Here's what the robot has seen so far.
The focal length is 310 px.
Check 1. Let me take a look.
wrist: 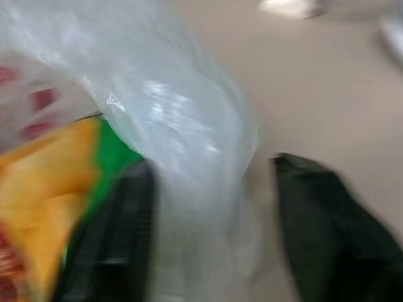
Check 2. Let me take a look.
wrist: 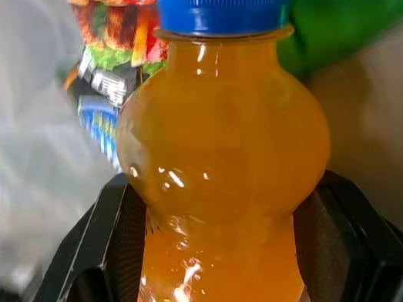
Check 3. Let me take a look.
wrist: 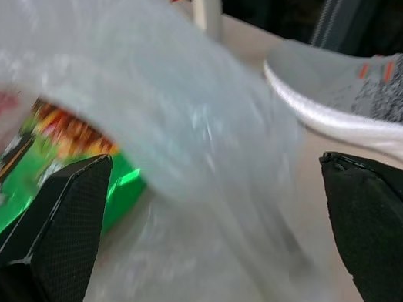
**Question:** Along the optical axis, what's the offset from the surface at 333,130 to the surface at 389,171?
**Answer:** approx. -188 mm

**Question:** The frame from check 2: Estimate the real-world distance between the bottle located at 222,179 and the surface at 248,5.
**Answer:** approx. 36 mm

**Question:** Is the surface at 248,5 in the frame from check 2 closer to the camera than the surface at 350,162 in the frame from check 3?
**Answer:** yes

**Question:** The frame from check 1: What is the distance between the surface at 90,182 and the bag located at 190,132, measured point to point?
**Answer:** approx. 37 mm

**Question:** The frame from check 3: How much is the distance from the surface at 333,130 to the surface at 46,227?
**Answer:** approx. 254 mm

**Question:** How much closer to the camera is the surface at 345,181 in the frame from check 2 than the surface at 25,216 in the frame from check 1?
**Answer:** 26 mm

